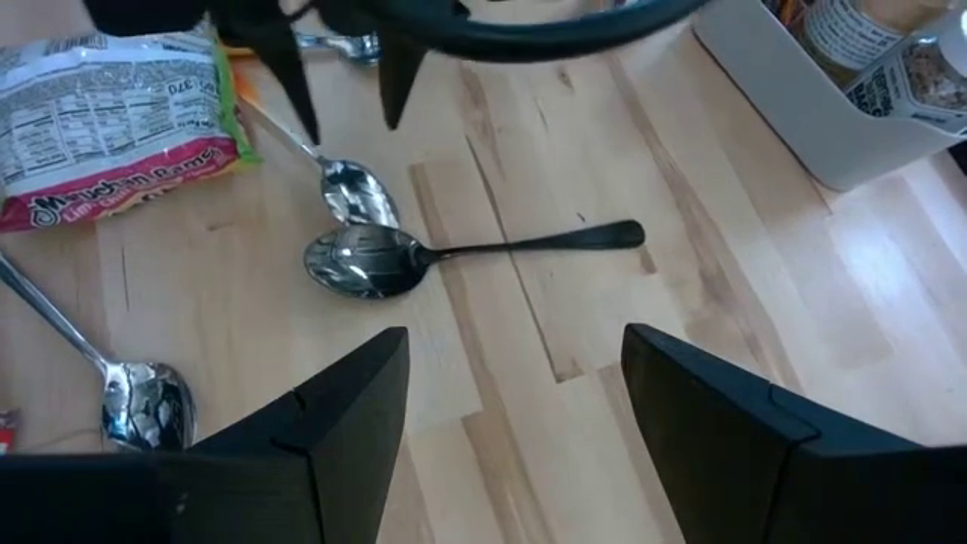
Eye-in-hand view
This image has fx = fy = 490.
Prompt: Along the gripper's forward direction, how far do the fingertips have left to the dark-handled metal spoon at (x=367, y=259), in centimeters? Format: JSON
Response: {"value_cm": 15.0}

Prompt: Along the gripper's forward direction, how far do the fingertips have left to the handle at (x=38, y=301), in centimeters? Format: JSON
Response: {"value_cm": 13.5}

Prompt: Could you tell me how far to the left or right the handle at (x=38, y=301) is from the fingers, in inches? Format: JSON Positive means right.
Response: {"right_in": -9.5}

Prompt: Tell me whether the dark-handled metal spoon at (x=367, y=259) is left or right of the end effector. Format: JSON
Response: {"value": "left"}

